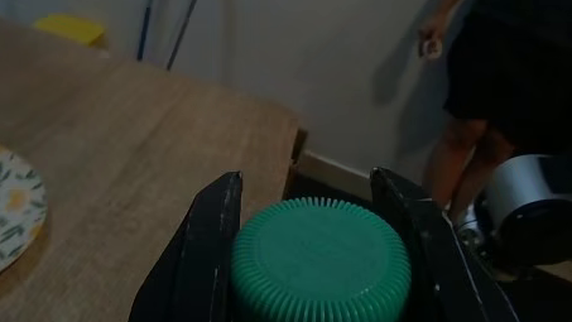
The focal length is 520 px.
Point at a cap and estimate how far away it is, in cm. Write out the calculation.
Position in the image: (321, 283)
Edges: (232, 288), (406, 300)
Span in pixels = √((406 − 232)² + (300 − 288)²) = 174 px
Real span ≈ 2.5 cm
Distance from the camera = focal length × real span ÷ span in pixels = 520 × 2.5 ÷ 174 = 7.5 cm
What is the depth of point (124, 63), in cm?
63.8
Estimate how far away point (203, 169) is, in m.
0.475
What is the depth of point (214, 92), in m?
0.630
